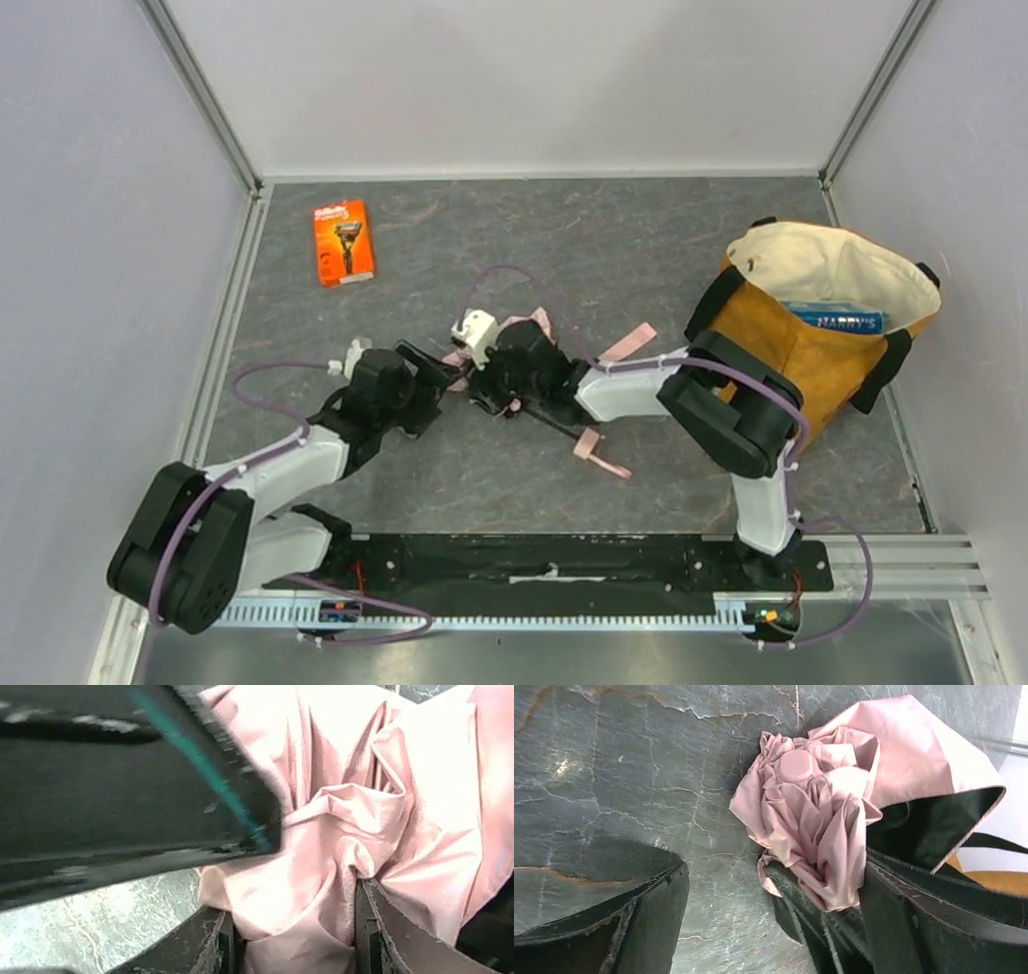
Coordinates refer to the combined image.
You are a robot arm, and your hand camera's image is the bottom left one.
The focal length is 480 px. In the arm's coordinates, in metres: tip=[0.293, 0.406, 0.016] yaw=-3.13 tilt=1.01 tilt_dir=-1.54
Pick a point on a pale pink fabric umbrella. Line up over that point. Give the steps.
Pale pink fabric umbrella: pixel (336, 814)
Going straight down, the gripper lands at: (302, 884)
Offset right in the picture ≈ 0.010 m
Offset up in the picture ≈ 0.017 m
Picture right, in the arm's axes = (cos(yaw), sin(yaw)) = (cos(-3.13), sin(-3.13)) = (-1.000, -0.012)
Picture up, in the arm's axes = (-sin(yaw), cos(yaw)) = (0.012, -1.000)
Move = offset right * picture right + offset up * picture up = 0.010 * (-1.000, -0.012) + 0.017 * (0.012, -1.000) = (-0.010, -0.017) m
Goal = tip + move = (0.293, 0.406) + (-0.010, -0.017) = (0.283, 0.389) m
Distance to move = sqrt((-0.010)^2 + (-0.017)^2) = 0.01972 m
Lined up to begin with (within 0.02 m)? 0.01972 < 0.02, so yes
